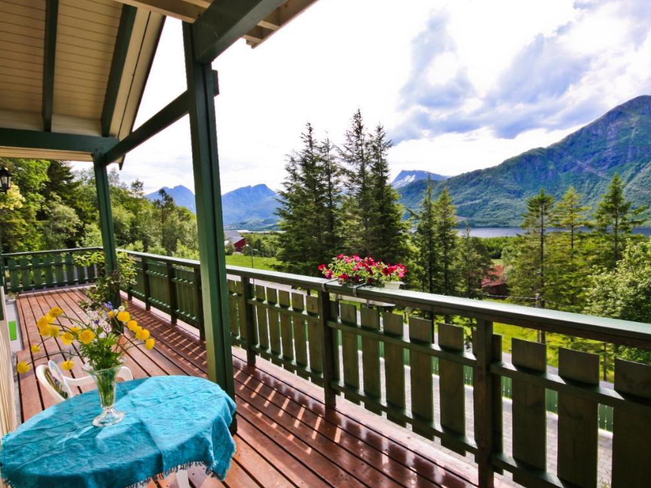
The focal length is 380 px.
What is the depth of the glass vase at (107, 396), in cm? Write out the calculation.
Edge pixels: (103, 368), (106, 426)
Actual size ~ 21.2 cm
Size in pixels = sqrt((106 - 103)**2 + (426 - 368)**2) = 58 px
Distance = focal length * actual size / size in pixels = 380 * 21.2 / 58 = 138.9 cm
